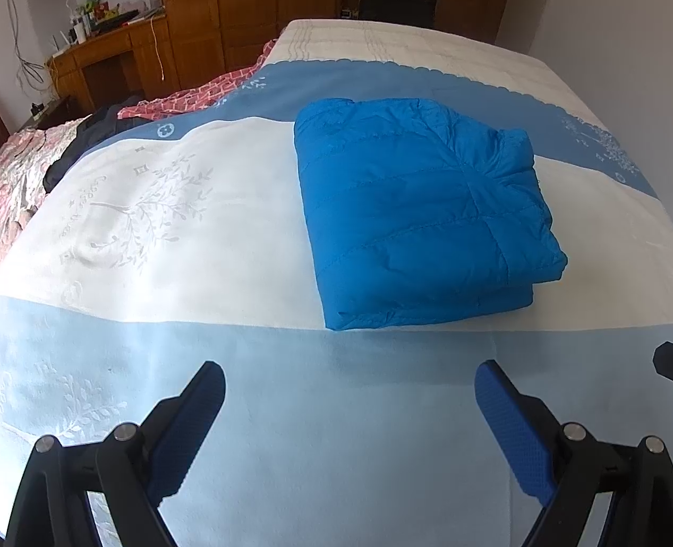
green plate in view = false
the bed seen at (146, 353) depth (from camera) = 28 centimeters
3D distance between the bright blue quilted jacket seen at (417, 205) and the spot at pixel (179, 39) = 226 centimeters
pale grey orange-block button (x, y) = not found
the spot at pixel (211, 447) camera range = 23 centimeters
